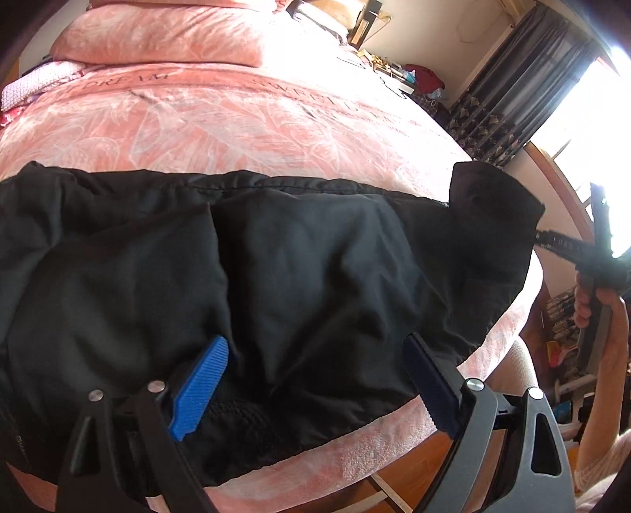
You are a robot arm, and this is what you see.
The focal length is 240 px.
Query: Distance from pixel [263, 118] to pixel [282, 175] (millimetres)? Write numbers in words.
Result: One hundred twenty-nine millimetres.
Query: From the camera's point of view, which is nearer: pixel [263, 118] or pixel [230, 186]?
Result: Pixel [230, 186].
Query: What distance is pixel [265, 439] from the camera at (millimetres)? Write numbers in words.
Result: One hundred eleven millimetres.
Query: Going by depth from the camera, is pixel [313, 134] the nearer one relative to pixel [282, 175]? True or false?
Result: False.
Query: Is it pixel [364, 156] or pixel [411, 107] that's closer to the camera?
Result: Pixel [364, 156].
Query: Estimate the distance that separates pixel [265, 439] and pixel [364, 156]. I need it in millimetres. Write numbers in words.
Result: Three hundred seventy-seven millimetres.
